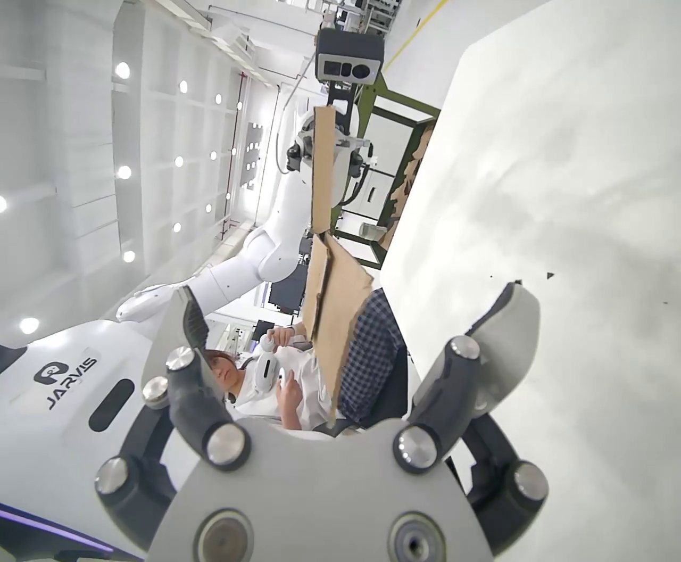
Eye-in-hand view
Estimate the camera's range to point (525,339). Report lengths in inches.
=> around 3.0 in
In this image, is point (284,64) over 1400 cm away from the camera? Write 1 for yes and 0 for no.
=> 0
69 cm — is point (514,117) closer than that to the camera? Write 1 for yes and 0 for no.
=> 1
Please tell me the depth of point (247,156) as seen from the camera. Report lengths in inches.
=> around 275.5 in
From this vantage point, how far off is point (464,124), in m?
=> around 0.463 m
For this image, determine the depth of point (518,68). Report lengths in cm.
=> around 34.1 cm
